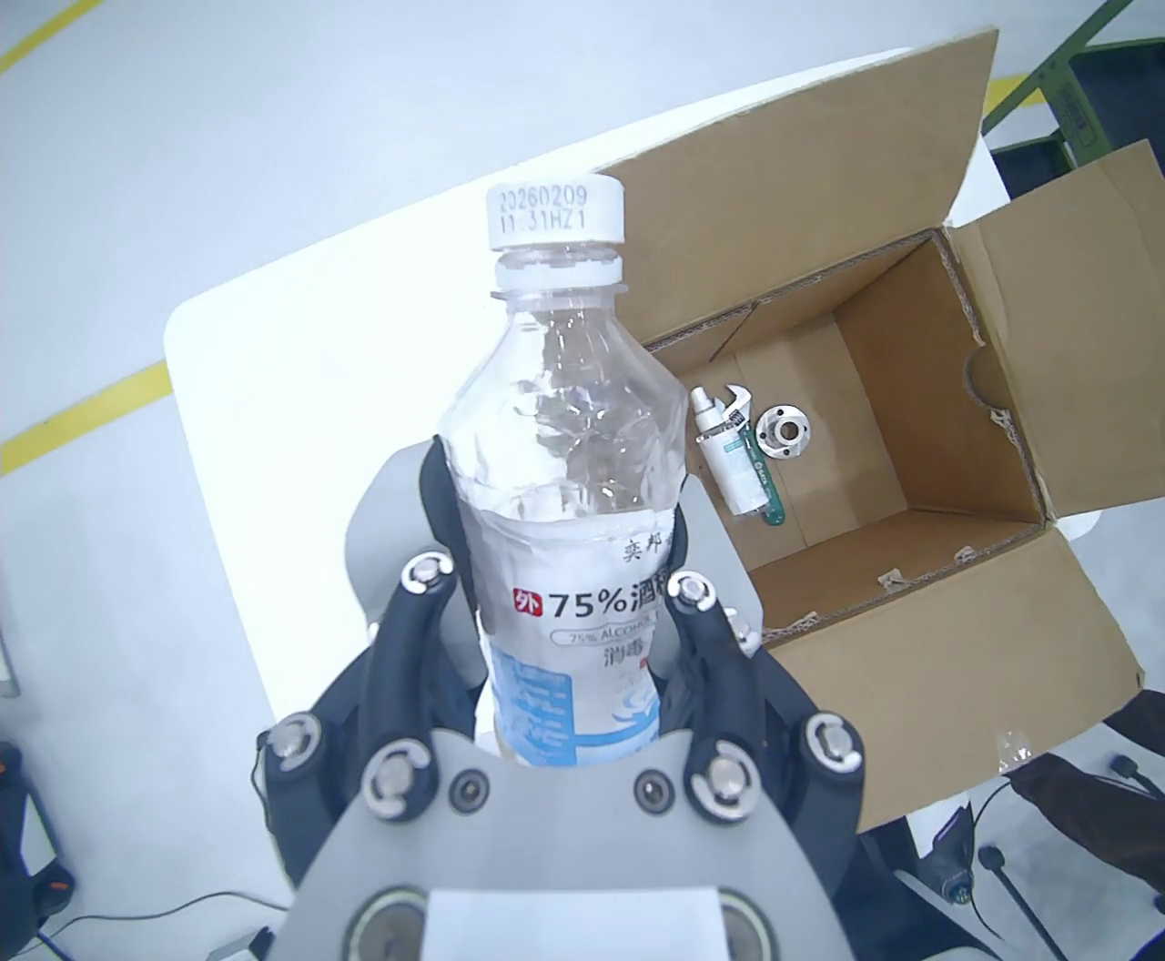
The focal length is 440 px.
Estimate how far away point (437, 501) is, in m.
0.105
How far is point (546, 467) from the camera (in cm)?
9.2
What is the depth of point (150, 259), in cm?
120.2
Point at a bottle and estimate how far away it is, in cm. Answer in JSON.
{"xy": [564, 435], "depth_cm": 9.2}
